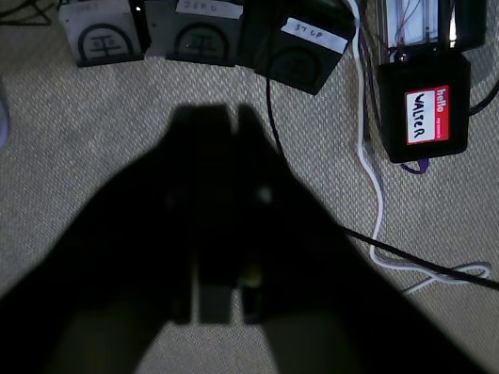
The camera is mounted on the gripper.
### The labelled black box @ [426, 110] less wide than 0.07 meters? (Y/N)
N.

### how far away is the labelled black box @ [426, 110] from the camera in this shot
66.1 centimeters.

